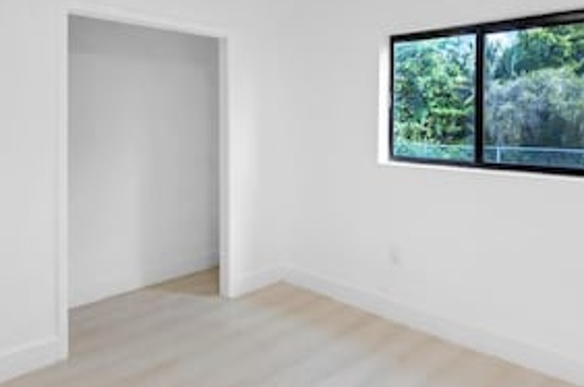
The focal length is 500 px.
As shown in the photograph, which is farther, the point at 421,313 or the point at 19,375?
the point at 421,313

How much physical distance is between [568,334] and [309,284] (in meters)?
1.94

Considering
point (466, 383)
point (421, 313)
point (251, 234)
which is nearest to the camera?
point (466, 383)

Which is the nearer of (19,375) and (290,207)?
(19,375)

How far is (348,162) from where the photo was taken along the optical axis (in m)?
3.84

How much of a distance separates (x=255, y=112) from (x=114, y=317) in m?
1.82

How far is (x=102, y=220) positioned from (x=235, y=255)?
42.9 inches

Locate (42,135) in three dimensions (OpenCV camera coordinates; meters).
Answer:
(-1.42, -0.35, 2.83)

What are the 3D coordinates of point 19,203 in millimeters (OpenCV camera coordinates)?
(-1502, 36, 2801)

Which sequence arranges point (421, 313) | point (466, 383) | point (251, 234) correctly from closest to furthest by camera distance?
1. point (466, 383)
2. point (421, 313)
3. point (251, 234)

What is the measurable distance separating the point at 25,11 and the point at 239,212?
206cm

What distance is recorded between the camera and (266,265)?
4.28m

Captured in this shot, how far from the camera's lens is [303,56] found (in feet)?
13.3

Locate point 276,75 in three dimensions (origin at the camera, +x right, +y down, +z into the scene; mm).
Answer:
(-132, -1008, 4096)

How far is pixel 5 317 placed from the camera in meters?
2.82

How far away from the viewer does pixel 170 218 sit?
4.50m

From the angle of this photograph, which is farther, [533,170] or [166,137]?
[166,137]

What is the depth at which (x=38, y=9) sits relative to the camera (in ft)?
8.83

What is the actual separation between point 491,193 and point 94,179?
115 inches

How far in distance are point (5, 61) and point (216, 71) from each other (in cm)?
225

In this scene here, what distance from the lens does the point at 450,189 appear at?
327cm

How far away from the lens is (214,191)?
4842 millimetres

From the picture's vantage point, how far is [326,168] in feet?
13.2
